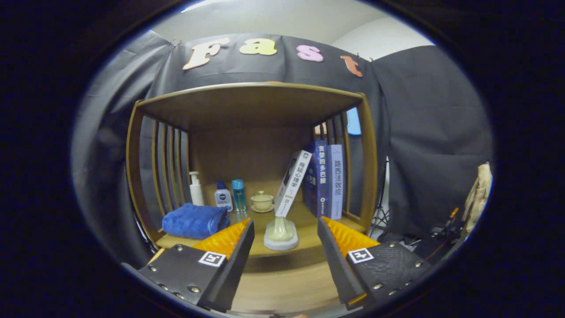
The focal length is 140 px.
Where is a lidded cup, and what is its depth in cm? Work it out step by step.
Position in the image: (262, 201)
Endpoints: (250, 202), (273, 202)
Apparent size = 273 - 250 = 23 px
Actual size ≈ 7.5 cm
Distance from the camera = focal length · actual size / apparent size = 140 · 7.5 / 23 = 45.7 cm
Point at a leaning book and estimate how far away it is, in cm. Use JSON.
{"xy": [292, 183], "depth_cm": 42.2}
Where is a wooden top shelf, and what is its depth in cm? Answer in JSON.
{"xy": [252, 104], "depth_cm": 32.4}
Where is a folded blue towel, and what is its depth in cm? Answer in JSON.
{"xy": [194, 221], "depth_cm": 27.1}
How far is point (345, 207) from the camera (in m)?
0.387
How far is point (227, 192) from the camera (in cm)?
47.7
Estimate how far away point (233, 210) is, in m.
0.497
